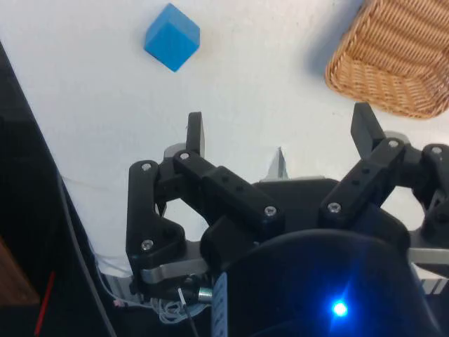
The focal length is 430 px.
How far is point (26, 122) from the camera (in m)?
1.630
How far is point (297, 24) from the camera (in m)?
0.555
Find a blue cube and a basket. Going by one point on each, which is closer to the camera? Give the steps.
Blue cube: at (173, 36), depth ≈ 50.9 cm
Basket: at (393, 63), depth ≈ 58.0 cm
Compare the depths: 50.9 < 58.0
Answer: blue cube
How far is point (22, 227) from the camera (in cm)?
129.0
